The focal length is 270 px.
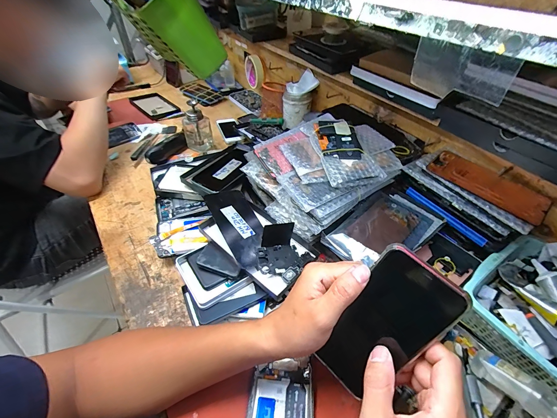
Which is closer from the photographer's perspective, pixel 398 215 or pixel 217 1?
pixel 398 215

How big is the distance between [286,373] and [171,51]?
44.9cm

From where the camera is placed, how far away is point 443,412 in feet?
0.657

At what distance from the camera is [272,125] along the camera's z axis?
71.9cm

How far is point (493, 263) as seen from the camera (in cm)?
38.2

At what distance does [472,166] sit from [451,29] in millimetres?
321

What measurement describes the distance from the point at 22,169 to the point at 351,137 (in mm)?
557

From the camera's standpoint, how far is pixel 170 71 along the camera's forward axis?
97.0cm

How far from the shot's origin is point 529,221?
1.173 feet

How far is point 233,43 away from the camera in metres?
0.903

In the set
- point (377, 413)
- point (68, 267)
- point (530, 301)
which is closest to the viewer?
point (377, 413)

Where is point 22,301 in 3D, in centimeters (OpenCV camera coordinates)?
(-64.0, 23.2, 67.2)

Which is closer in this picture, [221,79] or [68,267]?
[68,267]

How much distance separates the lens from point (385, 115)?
0.545 meters

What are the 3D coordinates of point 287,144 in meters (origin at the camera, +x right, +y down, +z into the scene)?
(0.015, -0.111, 0.461)

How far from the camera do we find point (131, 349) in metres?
0.294

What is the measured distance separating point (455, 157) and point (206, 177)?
1.464ft

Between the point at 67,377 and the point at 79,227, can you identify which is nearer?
the point at 67,377

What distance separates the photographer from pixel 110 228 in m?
0.507

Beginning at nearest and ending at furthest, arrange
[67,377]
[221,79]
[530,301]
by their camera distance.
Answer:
1. [67,377]
2. [530,301]
3. [221,79]

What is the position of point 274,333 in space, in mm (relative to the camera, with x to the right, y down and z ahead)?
(-4, 122, 264)

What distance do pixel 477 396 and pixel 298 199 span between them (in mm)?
325

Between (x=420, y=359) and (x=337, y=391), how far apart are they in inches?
5.32
